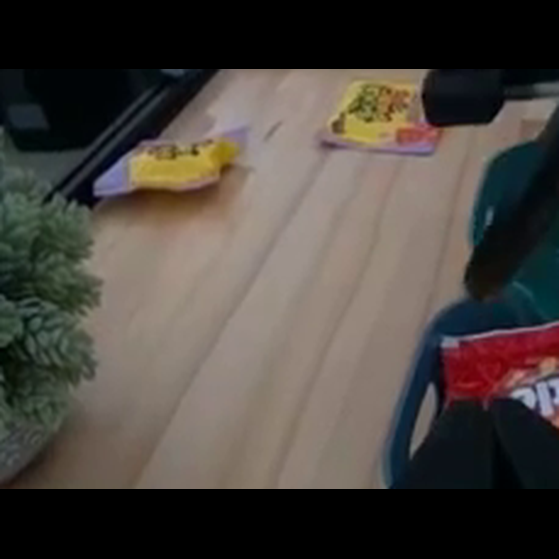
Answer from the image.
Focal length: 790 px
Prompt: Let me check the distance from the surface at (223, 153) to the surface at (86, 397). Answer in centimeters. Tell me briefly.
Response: Roughly 19.2 cm.

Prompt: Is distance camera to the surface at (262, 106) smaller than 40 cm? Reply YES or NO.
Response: NO

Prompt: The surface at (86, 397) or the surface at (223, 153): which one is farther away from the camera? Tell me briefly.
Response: the surface at (223, 153)

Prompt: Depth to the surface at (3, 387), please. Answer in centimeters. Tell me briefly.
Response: It's roughly 26.8 cm from the lens.

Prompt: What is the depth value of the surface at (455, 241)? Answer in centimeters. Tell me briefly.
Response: Its depth is about 39.9 cm.

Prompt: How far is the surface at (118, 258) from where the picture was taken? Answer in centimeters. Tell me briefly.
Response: Its depth is about 45.2 cm.

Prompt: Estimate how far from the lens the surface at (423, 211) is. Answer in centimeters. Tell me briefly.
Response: Somewhere near 42.5 cm.

